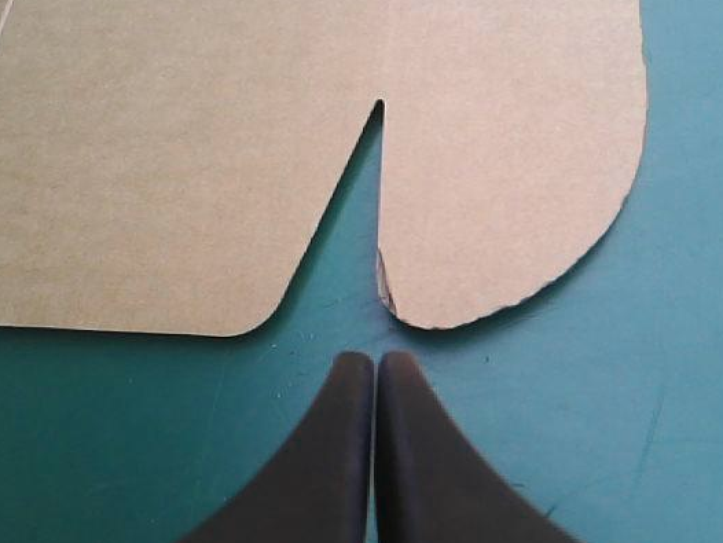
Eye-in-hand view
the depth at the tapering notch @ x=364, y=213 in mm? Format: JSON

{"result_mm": 246}

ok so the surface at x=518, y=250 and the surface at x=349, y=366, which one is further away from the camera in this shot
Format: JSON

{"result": "surface at x=518, y=250"}

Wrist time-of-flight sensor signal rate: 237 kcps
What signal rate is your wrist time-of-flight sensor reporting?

It is reporting a signal rate of 237 kcps.

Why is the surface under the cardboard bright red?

It isn't red; it's teal green.

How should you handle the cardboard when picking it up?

Grip it gently by an edge so that it doesn't bend or crease.

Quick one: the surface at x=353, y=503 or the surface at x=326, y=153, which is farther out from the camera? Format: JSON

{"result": "surface at x=326, y=153"}

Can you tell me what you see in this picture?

A flat piece of brown cardboard with rounded corners and a V-shaped cut lies on a teal surface, with two dark gripper fingers close together at the bottom.

